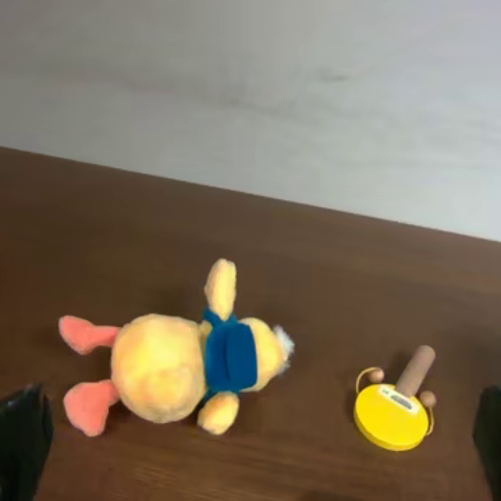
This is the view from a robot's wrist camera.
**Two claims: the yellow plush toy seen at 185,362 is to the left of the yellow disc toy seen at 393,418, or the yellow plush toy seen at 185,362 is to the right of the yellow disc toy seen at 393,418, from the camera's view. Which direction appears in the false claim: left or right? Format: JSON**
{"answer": "right"}

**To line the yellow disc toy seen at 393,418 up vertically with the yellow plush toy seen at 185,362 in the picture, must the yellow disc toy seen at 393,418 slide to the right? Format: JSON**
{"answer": "no"}

